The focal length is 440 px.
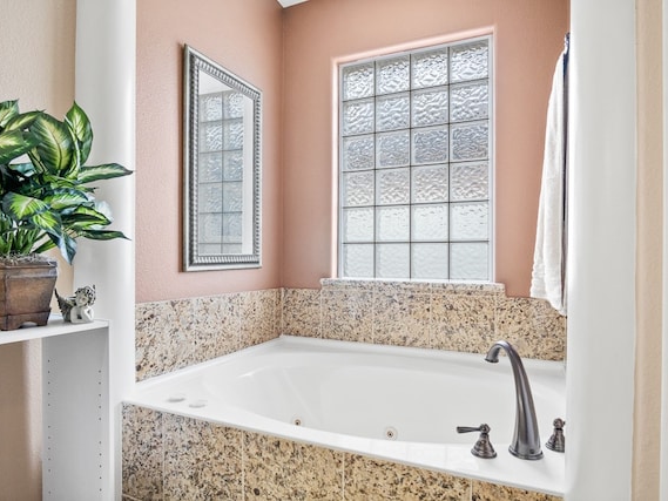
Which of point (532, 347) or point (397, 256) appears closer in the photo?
point (532, 347)

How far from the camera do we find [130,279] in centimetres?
169

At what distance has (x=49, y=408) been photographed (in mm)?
1536

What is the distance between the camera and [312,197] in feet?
9.05

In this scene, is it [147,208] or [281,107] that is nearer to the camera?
[147,208]

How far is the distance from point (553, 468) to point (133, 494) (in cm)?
138

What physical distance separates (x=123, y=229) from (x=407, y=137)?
65.9 inches

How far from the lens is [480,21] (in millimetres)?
2320

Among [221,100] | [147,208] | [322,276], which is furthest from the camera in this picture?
[322,276]

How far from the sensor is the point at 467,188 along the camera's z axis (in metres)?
2.45

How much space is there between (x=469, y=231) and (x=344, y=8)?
5.08 ft

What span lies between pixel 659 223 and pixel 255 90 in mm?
2222

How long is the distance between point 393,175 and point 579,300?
6.01 feet

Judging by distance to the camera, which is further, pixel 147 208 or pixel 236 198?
pixel 236 198

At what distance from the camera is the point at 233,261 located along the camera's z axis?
2372mm

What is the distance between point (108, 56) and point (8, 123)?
2.18 feet

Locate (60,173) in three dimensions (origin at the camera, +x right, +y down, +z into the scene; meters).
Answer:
(-0.75, -0.21, 1.22)

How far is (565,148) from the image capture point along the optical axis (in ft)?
5.09

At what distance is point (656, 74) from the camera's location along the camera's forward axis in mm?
813

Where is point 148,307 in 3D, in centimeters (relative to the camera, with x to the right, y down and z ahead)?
(-79, 25, 189)

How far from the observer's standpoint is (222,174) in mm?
2291

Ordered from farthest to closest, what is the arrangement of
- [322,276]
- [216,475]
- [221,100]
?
[322,276], [221,100], [216,475]

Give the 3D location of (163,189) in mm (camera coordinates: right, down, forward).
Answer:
(-768, -276, 2002)
